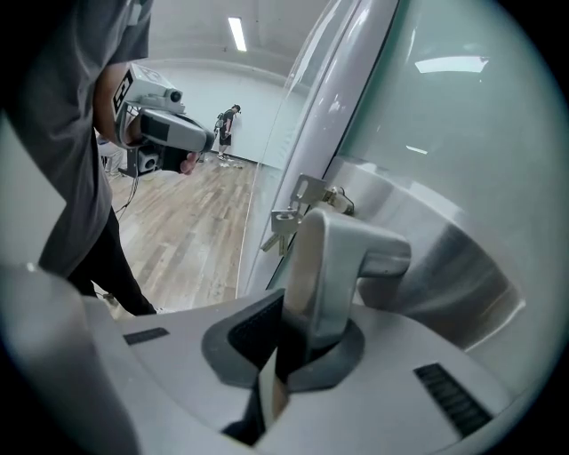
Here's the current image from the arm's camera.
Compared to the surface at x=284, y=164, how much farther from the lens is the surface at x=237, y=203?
Approximately 2.0 m

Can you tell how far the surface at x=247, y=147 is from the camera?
Approximately 3.8 m

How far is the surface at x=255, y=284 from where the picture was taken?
Approximately 0.3 m

